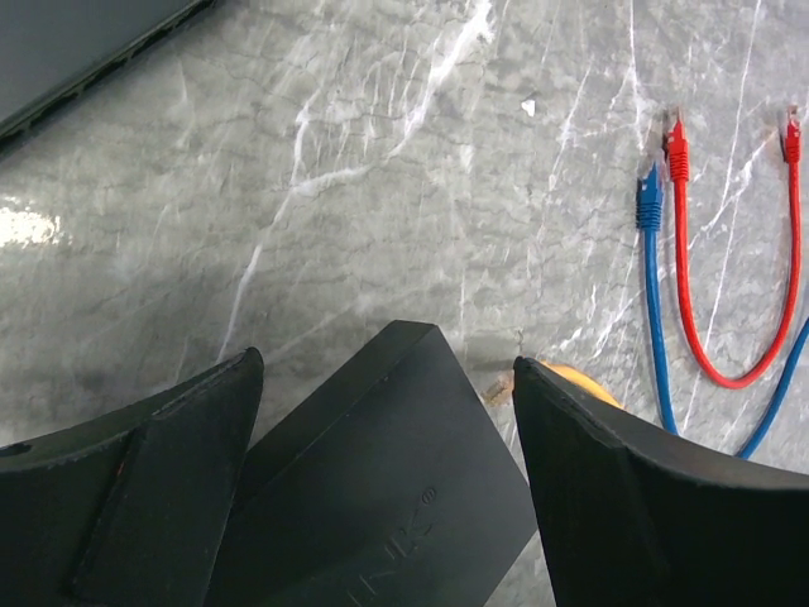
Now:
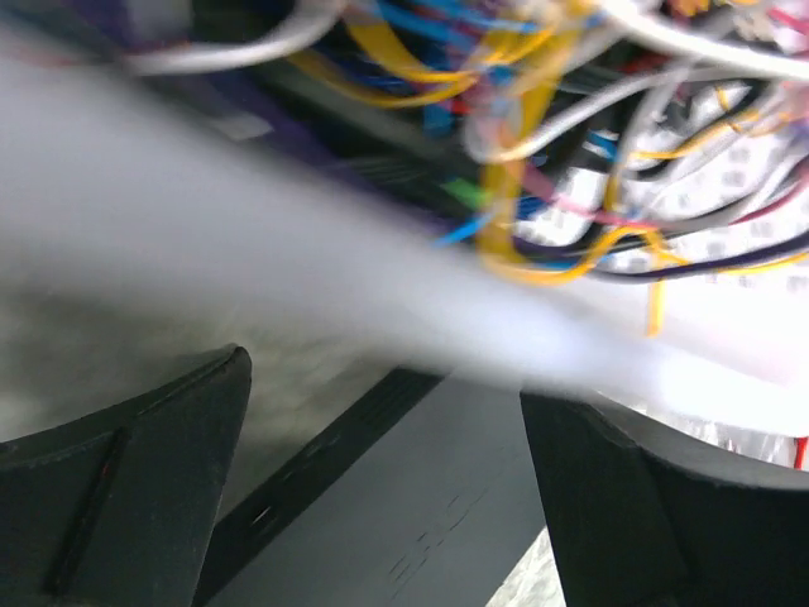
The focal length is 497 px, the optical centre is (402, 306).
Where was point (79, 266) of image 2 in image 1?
out of view
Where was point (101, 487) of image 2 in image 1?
on the gripper
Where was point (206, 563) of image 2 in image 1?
on the gripper
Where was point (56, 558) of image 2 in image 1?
on the gripper
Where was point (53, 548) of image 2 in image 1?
on the gripper
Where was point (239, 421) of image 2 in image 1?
on the gripper
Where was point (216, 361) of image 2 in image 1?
on the gripper
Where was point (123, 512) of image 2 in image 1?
on the gripper
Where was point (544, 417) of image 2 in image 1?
on the gripper
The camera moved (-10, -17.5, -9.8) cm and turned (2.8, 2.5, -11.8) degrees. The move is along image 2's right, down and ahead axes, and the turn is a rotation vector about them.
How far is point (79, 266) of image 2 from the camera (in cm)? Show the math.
Match in image 1: out of view, so can't triangulate
Depth by eye ≈ 12.5 cm
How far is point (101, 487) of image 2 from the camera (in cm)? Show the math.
Match in image 1: it moves with the camera, so can't triangulate
Depth by eye ≈ 7.7 cm
